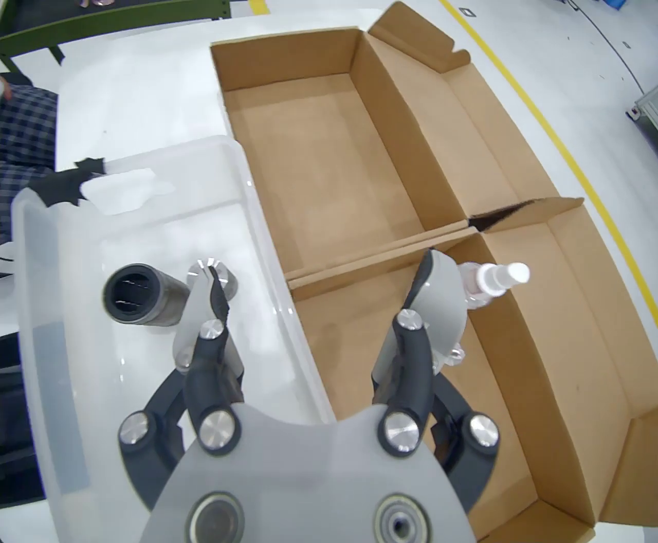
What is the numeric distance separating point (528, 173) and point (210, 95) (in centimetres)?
52.2

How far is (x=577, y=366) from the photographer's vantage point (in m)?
0.253

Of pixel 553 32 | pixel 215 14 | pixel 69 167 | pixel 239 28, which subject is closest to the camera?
pixel 69 167

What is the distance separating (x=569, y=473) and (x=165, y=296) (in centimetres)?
43.0

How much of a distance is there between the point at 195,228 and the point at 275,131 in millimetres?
175

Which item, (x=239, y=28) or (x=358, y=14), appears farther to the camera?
(x=358, y=14)

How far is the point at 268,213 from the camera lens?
1.017ft

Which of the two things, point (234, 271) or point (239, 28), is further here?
point (239, 28)

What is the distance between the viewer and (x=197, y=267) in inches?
9.21

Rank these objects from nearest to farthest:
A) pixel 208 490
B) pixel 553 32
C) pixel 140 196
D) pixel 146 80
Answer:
pixel 208 490
pixel 140 196
pixel 146 80
pixel 553 32

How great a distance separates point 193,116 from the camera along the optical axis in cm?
34.3

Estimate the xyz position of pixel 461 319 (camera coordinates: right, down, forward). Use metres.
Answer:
(0.051, 0.021, 0.088)

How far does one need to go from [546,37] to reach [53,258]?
11.055 feet

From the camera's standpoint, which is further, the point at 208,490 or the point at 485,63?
the point at 485,63

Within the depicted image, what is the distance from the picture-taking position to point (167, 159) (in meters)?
0.218

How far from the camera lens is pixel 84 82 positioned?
1.120 ft

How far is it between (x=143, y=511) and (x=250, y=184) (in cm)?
32.7

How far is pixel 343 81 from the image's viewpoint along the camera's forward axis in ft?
1.271

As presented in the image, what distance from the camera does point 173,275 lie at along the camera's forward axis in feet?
0.914

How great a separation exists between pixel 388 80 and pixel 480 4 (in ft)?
8.855

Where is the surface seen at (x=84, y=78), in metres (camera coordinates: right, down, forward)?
(-0.364, -0.283, 0.343)

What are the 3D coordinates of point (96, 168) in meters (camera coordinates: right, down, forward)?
(-0.191, -0.079, 0.200)

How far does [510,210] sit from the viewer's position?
250mm
